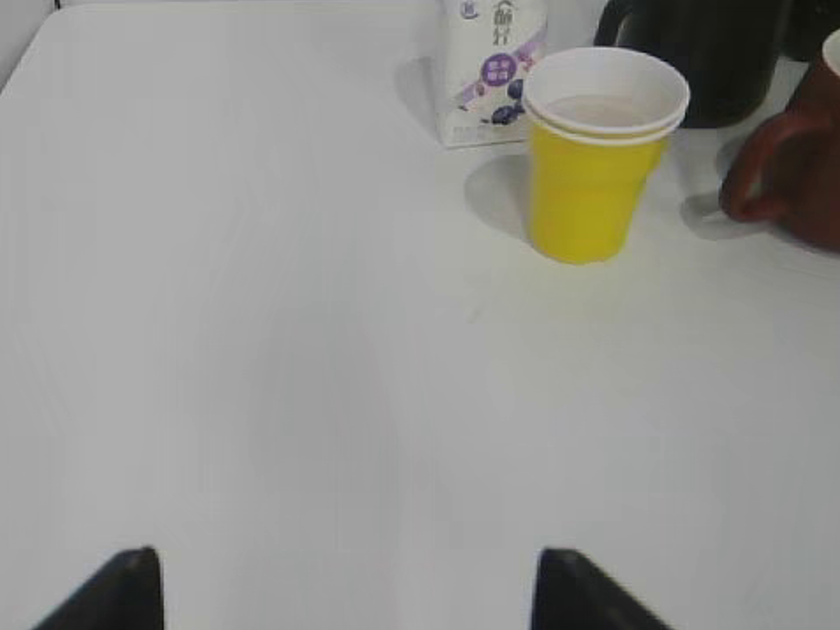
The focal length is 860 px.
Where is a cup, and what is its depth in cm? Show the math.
Position in the image: (606, 108)
Edge pixels: (605, 48), (605, 259)
Apparent size = 259 - 48 = 211 px
True size ≈ 10.0 cm
Depth = focal length × true size / apparent size = 860 × 10.0 / 211 = 40.8 cm
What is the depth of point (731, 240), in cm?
44.3
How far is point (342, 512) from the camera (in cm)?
34.0
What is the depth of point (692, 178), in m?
0.481
